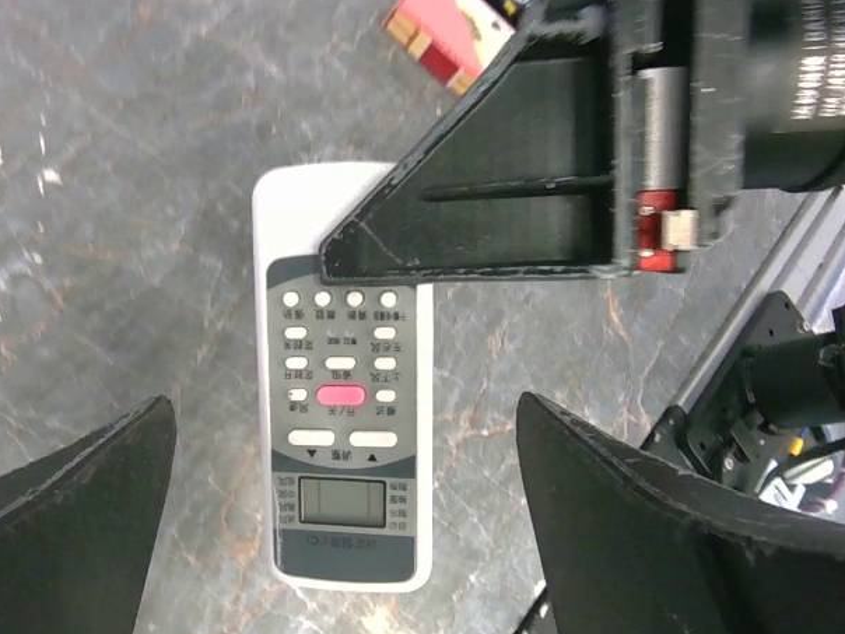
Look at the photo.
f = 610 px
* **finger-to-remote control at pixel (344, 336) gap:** 3.4 cm
